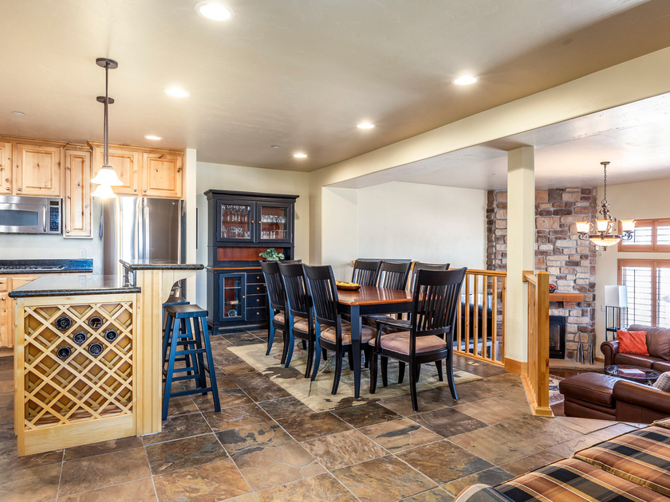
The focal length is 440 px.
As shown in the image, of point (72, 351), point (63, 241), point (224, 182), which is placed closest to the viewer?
point (72, 351)

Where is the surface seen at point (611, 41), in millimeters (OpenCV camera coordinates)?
(1599, -1215, 2470)

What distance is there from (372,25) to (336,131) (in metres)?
2.14

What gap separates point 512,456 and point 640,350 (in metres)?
6.25

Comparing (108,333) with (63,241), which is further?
(63,241)

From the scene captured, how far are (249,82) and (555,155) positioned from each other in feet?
13.4

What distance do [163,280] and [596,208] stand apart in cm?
798

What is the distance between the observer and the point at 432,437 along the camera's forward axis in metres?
2.56

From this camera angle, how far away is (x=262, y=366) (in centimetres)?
411

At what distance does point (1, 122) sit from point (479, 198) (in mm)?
7312

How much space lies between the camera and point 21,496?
6.61ft

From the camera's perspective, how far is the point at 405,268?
4.57 meters

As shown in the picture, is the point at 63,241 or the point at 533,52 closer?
the point at 533,52

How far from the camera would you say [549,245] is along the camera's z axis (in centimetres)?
824

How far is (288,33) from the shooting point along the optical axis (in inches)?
97.7

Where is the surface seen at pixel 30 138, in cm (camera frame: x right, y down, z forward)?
(-332, -123, 490)

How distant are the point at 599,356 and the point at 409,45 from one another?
24.9 feet

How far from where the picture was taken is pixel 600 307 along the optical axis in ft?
26.0

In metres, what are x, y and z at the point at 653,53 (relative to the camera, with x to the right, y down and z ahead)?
(1.93, -1.20, 2.58)

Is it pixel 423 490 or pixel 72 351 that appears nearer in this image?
pixel 423 490

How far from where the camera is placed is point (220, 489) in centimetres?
204

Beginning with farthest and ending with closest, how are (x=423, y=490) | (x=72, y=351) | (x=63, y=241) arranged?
(x=63, y=241)
(x=72, y=351)
(x=423, y=490)

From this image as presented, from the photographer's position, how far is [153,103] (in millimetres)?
3706
